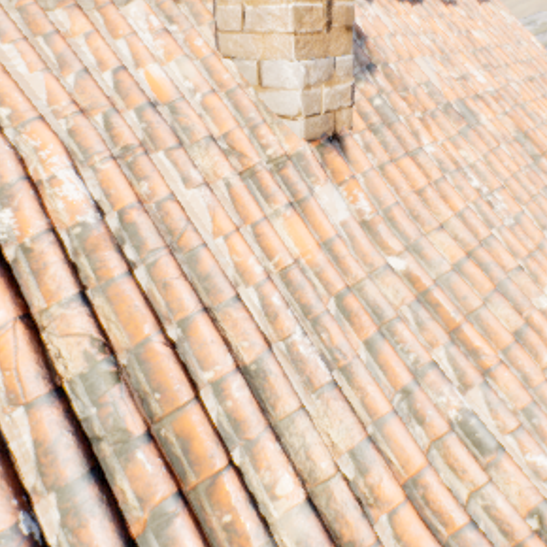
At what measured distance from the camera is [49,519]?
61.8 inches

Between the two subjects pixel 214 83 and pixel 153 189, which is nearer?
pixel 153 189

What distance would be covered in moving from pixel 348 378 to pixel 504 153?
2.56 metres

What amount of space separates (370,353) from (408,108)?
6.13 feet

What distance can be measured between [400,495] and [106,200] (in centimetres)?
141

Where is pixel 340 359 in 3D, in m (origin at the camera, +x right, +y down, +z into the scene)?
(0.25, 0.30, 2.35)

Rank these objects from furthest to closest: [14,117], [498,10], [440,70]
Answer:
[498,10] → [440,70] → [14,117]

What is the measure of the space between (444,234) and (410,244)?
27 centimetres

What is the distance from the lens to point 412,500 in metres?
2.25

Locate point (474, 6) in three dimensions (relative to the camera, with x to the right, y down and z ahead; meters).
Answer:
(2.05, -2.74, 5.76)

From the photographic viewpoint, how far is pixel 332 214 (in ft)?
9.08

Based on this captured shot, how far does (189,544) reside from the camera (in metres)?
1.68

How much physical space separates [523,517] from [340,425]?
84 centimetres

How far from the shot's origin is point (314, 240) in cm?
252

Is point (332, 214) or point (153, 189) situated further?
point (332, 214)

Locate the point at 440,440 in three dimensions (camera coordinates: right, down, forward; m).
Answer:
(0.63, 0.61, 2.40)

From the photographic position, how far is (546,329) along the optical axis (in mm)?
3236

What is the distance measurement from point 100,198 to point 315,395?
1017mm

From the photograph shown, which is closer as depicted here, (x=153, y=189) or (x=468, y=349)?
(x=153, y=189)

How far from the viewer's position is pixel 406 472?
229cm

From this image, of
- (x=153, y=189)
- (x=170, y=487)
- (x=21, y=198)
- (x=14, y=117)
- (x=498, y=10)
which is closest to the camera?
(x=170, y=487)

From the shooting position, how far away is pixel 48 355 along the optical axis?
1.73 meters

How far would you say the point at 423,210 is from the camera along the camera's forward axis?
315cm
